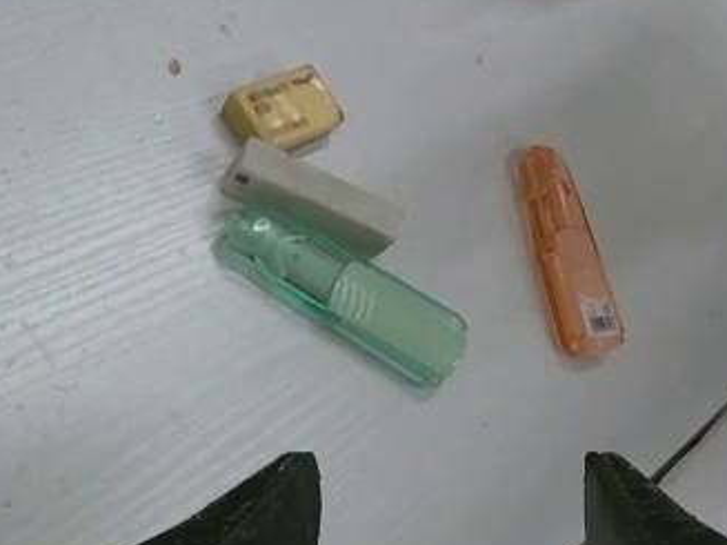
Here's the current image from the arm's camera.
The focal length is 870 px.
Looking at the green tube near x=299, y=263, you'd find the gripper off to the right in this shot.
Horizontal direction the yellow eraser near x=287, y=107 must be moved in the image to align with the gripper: right.
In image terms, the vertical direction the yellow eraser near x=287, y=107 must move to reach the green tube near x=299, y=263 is down.
